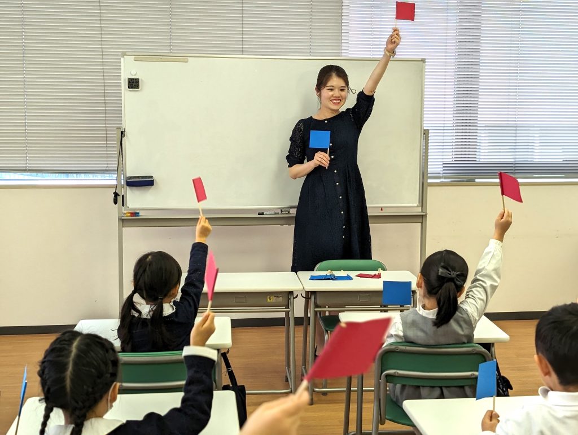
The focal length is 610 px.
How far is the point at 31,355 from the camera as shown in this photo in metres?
4.00

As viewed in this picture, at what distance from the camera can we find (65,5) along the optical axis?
13.9ft

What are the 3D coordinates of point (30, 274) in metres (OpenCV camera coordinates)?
(-1.89, 0.42, 4.43)

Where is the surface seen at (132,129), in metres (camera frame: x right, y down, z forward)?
(-1.02, -0.57, 3.96)

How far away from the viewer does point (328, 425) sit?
10.1ft

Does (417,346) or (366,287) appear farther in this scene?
(366,287)

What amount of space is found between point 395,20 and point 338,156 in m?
1.43

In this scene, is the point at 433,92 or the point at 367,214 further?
the point at 433,92

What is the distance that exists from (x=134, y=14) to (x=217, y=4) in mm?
592

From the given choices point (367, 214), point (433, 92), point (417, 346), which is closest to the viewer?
point (417, 346)

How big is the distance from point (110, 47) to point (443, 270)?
10.3 ft

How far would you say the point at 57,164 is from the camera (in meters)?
4.37

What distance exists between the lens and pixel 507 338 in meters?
2.39

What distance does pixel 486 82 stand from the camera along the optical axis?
15.5 feet

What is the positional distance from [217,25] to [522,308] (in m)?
3.25

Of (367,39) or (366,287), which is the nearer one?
(366,287)

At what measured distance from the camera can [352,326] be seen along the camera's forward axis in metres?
0.80

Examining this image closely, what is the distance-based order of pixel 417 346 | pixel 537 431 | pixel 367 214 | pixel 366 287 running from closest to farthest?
pixel 537 431, pixel 417 346, pixel 366 287, pixel 367 214

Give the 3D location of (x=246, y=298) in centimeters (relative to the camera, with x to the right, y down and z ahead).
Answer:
(-22, 42, 320)

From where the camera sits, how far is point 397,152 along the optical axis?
4223 mm

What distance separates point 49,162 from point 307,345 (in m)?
2.25

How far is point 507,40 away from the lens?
15.4 ft

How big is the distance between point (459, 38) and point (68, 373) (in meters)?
4.15
